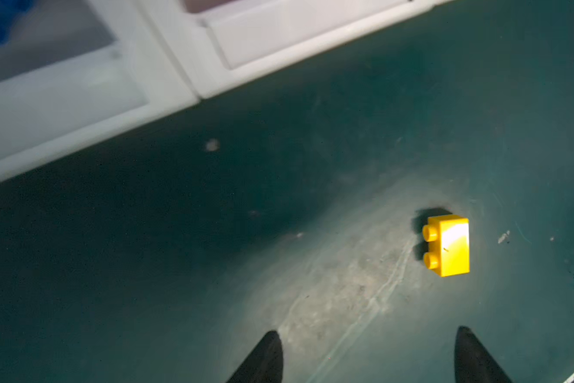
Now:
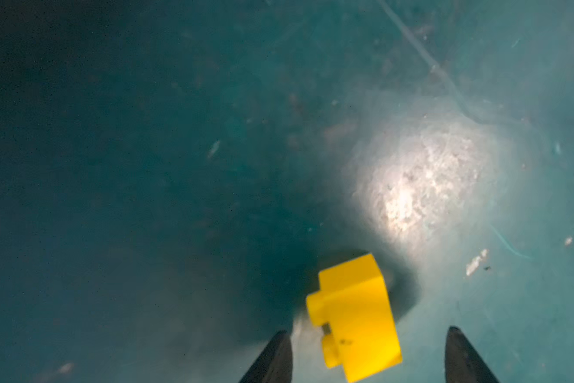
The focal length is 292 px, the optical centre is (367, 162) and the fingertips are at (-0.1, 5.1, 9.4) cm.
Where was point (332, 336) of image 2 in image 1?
[438, 246]
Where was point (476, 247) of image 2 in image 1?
[504, 228]
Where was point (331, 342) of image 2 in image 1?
[436, 250]
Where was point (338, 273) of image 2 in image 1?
[440, 217]
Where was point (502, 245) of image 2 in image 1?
[517, 230]
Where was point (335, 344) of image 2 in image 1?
[439, 250]
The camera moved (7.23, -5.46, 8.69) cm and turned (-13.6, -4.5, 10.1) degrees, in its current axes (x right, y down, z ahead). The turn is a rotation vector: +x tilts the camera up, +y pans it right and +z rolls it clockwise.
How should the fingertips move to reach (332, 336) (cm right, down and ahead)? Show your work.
Same point in image 1: (438, 246)
Lens distortion: small
With the camera's turn undone = (438, 246) rotated by (13.6, 4.5, -10.1) degrees = (468, 160)
Parallax in y = 160 - 336 = -176 px
Pixels from centre = 160 - 162 = -2 px
Depth = (focal length * move down - pixels from centre * move ahead) / parallax = (292 * (-5.46) - (-2) * 8.69) / (-176) = (-1594.32 - (-17.38)) / (-176) = -1576.94 / (-176) = 9.0 cm
Right of the camera: about -1.1 cm
Down from the camera: about 5.0 cm
Offset = (right, down, depth) - fingertips = (-1.1, 5.0, 9.0) - (-0.1, 5.1, 9.4) = (-1.0, -0.1, -0.4) cm
Would closing now pinch that exact spot? yes
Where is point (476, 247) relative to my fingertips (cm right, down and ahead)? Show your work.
Same point in image 1: (504, 228)
Lens distortion: small
With the camera's turn undone = (504, 228) rotated by (13.6, 4.5, -10.1) degrees = (534, 132)
Parallax in y = 132 - 247 = -115 px
Pixels from centre = 132 - 162 = -30 px
Depth = (focal length * move down - pixels from centre * move ahead) / parallax = (292 * (-5.46) - (-30) * 8.69) / (-115) = (-1594.32 - (-260.7)) / (-115) = -1333.62 / (-115) = 11.6 cm
Right of the camera: about 4.3 cm
Down from the camera: about 3.2 cm
Offset = (right, down, depth) - fingertips = (4.3, 3.2, 11.6) - (-0.1, 5.1, 9.4) = (4.4, -1.9, 2.2) cm
Would closing now pinch that exact spot? no
